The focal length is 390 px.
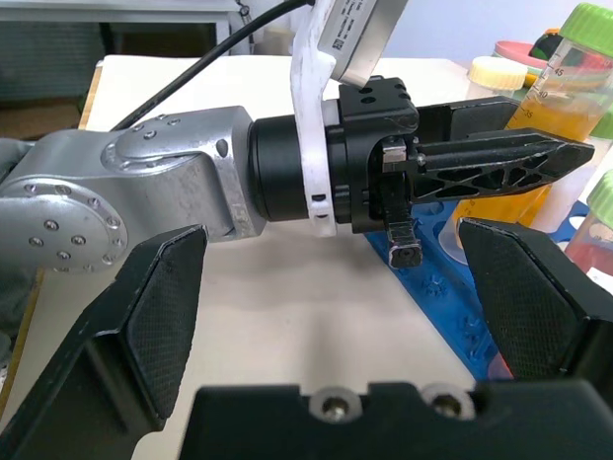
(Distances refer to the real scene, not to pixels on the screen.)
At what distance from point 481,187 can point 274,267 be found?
0.421 ft

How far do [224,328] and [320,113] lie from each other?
0.119 metres

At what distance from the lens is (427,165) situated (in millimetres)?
149

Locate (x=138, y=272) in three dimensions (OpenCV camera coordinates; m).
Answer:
(-0.031, 0.008, 0.071)

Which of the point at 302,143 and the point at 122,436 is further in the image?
the point at 302,143

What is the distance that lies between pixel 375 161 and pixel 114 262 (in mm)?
120

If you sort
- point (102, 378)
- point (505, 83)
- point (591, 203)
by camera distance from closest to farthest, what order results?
point (102, 378) < point (591, 203) < point (505, 83)

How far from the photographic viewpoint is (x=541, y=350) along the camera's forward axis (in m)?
0.070

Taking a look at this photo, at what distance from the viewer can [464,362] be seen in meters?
0.198

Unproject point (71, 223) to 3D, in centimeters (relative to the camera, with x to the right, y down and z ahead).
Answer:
(-9.4, -0.3, 15.3)

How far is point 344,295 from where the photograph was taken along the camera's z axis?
0.746ft

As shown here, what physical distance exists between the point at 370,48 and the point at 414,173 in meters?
0.048

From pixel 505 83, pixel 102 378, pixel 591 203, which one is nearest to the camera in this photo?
pixel 102 378

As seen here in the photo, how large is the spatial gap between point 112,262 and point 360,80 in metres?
0.129

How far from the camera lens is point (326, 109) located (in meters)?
0.157

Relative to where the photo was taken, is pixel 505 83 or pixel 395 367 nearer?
pixel 395 367

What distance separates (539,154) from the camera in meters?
0.148

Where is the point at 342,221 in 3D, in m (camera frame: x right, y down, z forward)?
(0.016, -0.004, 0.173)

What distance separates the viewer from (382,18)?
0.433 feet

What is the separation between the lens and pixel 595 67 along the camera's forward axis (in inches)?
5.94

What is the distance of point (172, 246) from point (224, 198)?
0.083 m

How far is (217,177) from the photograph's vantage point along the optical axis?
0.512 feet

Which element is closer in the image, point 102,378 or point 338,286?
point 102,378
